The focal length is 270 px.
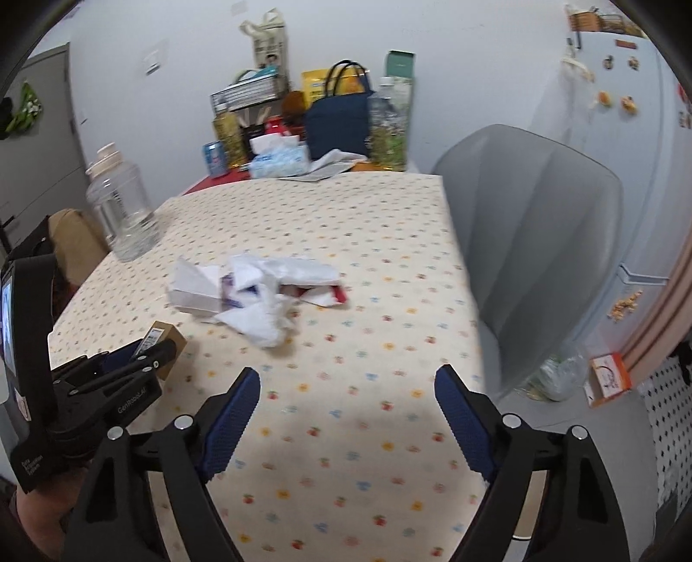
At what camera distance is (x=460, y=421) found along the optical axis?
8.3cm

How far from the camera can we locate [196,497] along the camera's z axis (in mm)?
42

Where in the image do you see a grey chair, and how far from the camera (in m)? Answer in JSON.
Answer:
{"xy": [541, 234], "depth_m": 0.418}

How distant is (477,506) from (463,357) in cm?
12.8

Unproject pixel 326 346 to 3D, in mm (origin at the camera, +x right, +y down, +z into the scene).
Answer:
(-17, 44, 232)

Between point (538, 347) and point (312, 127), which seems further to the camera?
point (312, 127)

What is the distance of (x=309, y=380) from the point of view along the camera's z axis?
0.208 meters

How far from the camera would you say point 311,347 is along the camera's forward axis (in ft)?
0.761

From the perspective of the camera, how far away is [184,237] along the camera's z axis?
410 millimetres

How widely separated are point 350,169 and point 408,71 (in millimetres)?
481

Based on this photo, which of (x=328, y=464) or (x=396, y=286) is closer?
(x=328, y=464)

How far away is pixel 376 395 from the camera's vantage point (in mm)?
195

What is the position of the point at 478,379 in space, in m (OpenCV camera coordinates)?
(0.113, 0.071, 0.198)

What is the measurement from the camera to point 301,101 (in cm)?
74.8

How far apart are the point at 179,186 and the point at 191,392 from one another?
4.170 ft

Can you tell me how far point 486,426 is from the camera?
0.224 ft

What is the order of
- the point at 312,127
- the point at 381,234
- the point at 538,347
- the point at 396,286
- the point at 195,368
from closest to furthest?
the point at 195,368 < the point at 396,286 < the point at 381,234 < the point at 538,347 < the point at 312,127

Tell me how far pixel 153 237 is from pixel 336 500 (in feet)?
1.687
